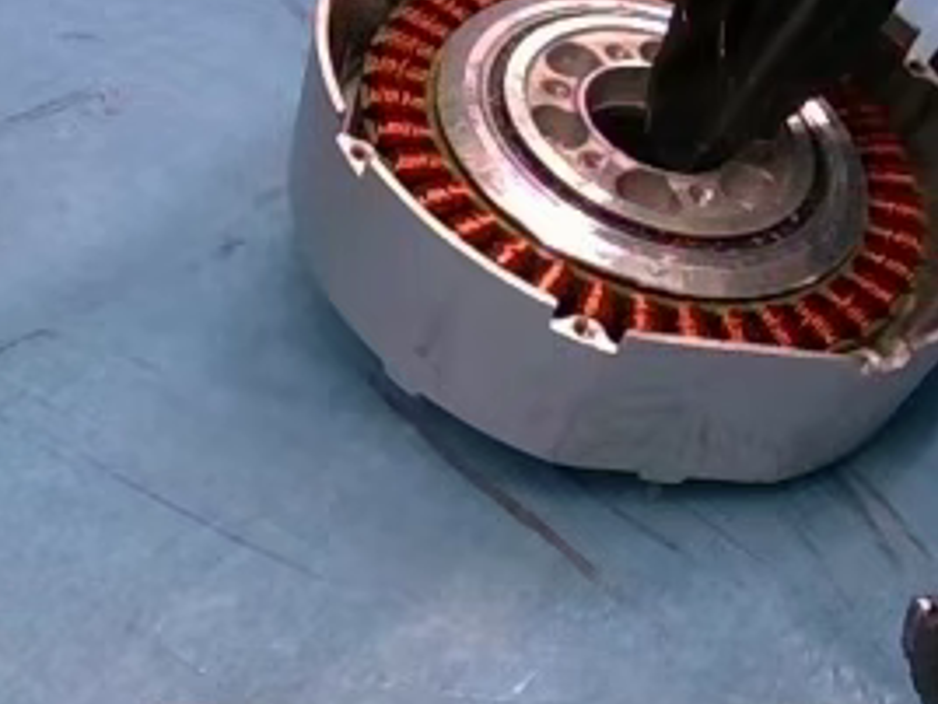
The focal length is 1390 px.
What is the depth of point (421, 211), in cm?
15.7
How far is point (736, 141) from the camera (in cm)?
16.9
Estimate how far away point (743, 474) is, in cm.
17.1
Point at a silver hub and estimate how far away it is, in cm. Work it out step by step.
Position in the image: (544, 78)
Opposite edges: (457, 34), (834, 269)
Span in pixels = sqrt((834 - 457)**2 + (269 - 34)**2) = 444 px
Actual span ~ 5.6 cm
Distance from the camera = focal length * actual span / span in pixels = 1390 * 5.6 / 444 = 17.5 cm
